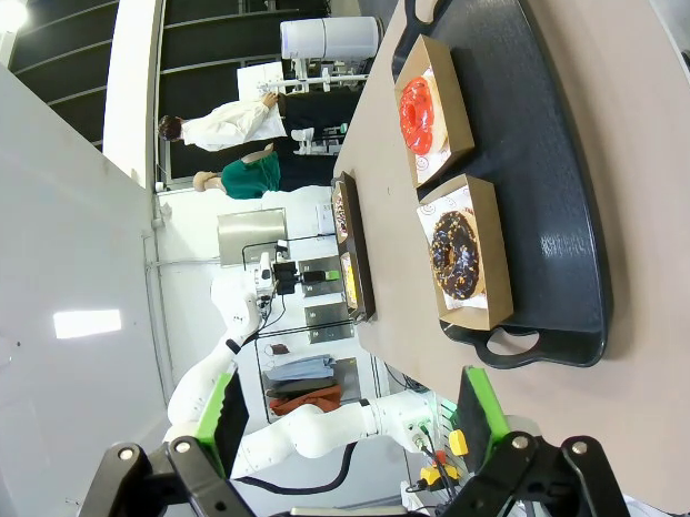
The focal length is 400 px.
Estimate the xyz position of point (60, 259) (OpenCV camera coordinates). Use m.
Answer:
(-1.927, -0.006, 2.262)

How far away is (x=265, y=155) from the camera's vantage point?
9.739ft

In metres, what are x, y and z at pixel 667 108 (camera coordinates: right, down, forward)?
(0.178, -0.085, 0.161)

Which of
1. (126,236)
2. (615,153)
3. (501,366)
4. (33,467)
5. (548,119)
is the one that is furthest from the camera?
(126,236)

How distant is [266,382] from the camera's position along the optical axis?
415.9 cm

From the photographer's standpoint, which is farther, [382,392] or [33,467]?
[382,392]

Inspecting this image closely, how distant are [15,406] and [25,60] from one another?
4403 mm

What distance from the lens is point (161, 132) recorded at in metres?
2.489

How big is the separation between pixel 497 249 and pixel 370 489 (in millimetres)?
4578

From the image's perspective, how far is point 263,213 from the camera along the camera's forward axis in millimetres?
4362

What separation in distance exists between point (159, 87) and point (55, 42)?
5.350 ft

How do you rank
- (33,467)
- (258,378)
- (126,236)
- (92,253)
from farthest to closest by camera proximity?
(258,378) > (126,236) > (92,253) > (33,467)

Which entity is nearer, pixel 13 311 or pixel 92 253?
pixel 13 311

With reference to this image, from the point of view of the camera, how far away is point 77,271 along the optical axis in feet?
8.067

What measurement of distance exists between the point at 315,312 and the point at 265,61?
9.783 feet

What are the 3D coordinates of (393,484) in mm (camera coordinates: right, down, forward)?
(563, 2603, 4128)

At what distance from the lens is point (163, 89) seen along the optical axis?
161.33 inches

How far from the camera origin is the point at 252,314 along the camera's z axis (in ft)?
3.358

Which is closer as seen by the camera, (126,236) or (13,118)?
(13,118)

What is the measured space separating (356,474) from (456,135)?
4.497 m

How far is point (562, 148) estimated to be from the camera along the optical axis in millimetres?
255

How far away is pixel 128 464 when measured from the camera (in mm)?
79

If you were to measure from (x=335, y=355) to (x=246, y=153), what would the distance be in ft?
7.623
